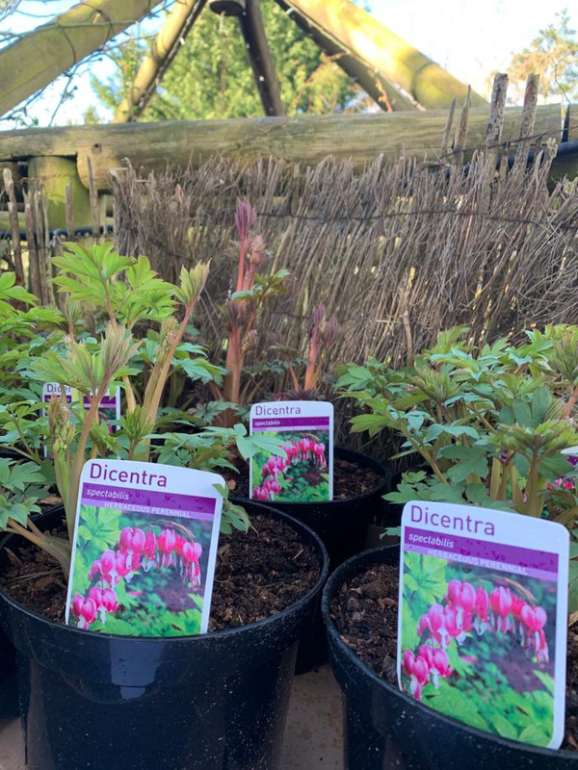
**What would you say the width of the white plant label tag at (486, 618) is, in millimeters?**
92

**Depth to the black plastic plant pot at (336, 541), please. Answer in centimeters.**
69.6

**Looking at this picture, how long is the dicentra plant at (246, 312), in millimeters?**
214

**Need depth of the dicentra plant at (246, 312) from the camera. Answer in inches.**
30.9

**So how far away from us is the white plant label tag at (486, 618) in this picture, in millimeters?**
434

